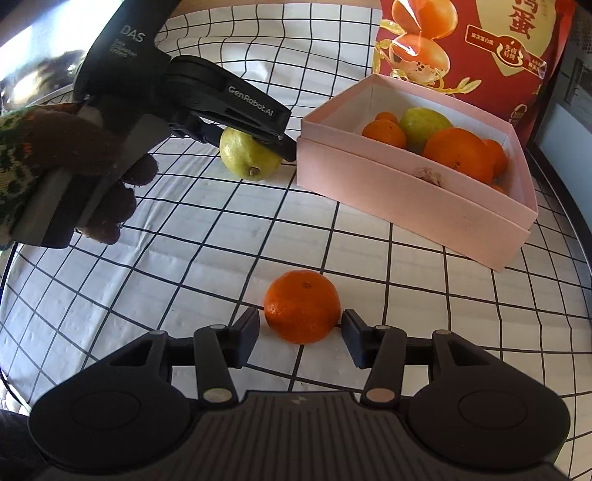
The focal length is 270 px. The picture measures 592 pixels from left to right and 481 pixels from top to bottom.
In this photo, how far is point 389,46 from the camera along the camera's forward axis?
28.6 cm

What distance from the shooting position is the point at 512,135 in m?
0.234

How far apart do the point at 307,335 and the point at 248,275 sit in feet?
0.272

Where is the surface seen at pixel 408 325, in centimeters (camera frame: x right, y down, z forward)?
(7.3, 5.1, 16.8)

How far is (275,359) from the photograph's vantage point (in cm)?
15.6

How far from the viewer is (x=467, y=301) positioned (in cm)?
17.7

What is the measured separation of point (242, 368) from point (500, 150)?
329 mm

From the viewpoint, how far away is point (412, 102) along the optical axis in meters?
0.302

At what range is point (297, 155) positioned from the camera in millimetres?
226

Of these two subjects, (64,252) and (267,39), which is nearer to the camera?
(64,252)

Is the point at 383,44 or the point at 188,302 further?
the point at 383,44

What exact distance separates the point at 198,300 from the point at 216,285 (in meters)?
0.017

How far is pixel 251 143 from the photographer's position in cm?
21.7

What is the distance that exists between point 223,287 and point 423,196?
15.9cm

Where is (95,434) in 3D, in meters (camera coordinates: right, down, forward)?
(-0.041, 0.037, 0.034)

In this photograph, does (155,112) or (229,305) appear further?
(229,305)

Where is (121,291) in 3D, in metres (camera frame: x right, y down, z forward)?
(-0.139, 0.033, 0.182)

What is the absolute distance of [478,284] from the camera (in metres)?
0.186

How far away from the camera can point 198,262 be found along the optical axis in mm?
201

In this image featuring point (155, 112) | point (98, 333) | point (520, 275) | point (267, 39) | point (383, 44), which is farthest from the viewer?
point (267, 39)

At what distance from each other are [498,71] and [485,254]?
24.4 centimetres

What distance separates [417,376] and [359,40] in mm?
457

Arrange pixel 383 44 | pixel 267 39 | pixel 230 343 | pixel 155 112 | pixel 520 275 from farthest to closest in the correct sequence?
pixel 267 39
pixel 383 44
pixel 520 275
pixel 155 112
pixel 230 343
